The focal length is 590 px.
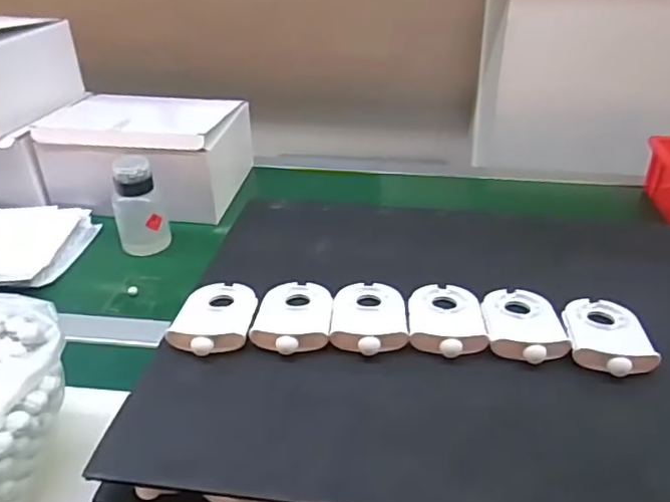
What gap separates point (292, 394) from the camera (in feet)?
1.343

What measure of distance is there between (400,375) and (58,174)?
61.3 centimetres

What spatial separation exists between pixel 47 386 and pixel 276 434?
185mm

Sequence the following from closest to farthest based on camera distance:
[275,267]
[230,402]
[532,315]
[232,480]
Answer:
[232,480] → [230,402] → [532,315] → [275,267]

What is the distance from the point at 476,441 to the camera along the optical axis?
37.1cm

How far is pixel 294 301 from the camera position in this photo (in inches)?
19.15

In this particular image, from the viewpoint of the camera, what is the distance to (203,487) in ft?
1.165

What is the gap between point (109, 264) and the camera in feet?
2.468

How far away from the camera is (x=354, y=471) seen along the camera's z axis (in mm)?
359

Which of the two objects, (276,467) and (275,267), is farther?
(275,267)

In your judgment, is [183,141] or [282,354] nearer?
[282,354]

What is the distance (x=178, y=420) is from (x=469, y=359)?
8.25 inches

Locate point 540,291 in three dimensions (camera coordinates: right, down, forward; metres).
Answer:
(0.173, 0.034, 0.488)

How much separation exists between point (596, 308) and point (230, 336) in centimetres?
29.2

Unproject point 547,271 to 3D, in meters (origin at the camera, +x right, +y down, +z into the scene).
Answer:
(0.191, 0.019, 0.520)

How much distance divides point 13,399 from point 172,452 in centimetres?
13.2

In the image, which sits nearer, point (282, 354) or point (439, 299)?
point (282, 354)

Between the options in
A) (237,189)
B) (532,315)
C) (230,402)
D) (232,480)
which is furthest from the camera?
(237,189)

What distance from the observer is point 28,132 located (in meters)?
0.786

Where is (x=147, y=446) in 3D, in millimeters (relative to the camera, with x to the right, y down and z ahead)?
(-118, 124, 378)

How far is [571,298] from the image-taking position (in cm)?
47.9

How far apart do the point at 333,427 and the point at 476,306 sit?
0.163 meters

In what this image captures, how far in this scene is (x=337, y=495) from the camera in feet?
1.143
